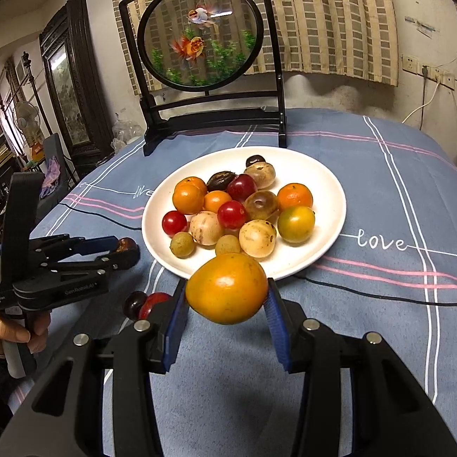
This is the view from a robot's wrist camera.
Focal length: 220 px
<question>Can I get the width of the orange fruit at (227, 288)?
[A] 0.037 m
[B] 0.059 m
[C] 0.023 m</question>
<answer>A</answer>
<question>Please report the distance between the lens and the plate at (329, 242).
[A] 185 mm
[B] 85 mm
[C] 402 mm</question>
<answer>A</answer>
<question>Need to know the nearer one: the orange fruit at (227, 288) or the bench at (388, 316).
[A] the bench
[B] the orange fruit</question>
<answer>B</answer>
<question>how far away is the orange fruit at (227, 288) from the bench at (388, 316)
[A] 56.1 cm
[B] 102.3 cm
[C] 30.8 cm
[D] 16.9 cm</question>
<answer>D</answer>
